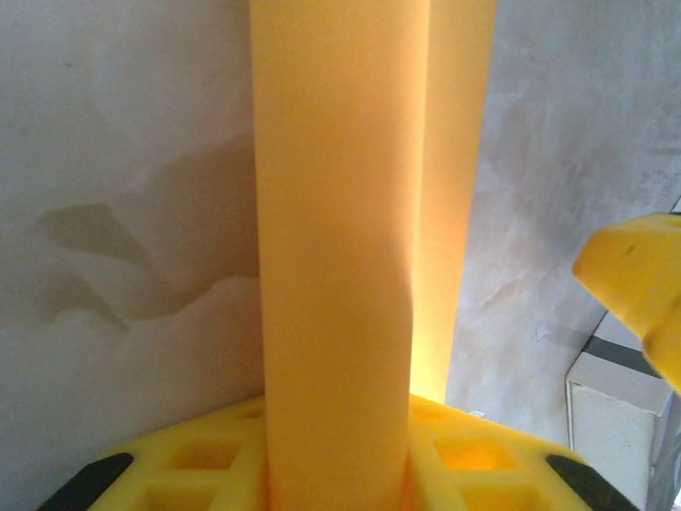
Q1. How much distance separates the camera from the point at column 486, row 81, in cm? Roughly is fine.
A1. 11

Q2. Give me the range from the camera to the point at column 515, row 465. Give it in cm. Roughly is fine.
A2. 6

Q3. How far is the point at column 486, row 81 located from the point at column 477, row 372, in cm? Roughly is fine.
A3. 10

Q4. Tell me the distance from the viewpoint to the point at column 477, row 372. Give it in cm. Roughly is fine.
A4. 15

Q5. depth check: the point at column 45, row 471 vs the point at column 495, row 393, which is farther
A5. point at column 495, row 393

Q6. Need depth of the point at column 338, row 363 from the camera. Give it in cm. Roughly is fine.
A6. 5

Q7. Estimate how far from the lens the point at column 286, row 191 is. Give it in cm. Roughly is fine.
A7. 5

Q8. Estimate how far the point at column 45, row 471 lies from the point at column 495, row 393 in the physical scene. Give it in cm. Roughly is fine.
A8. 15

